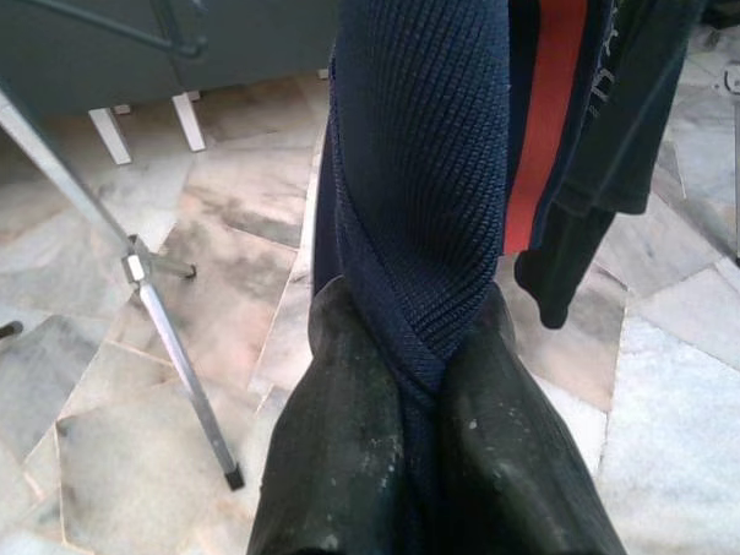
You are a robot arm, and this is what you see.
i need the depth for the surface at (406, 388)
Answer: Approximately 6.6 centimetres
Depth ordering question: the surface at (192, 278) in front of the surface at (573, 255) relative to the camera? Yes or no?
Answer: No
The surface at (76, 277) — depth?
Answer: Approximately 100.3 centimetres
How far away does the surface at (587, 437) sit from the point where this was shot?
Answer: Approximately 77.3 centimetres
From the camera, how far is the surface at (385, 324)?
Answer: Approximately 6.7 centimetres
